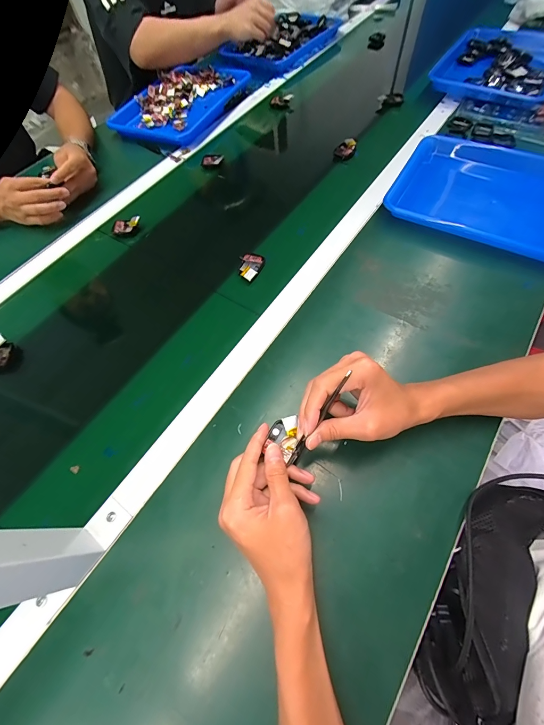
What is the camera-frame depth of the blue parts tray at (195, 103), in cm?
78.4
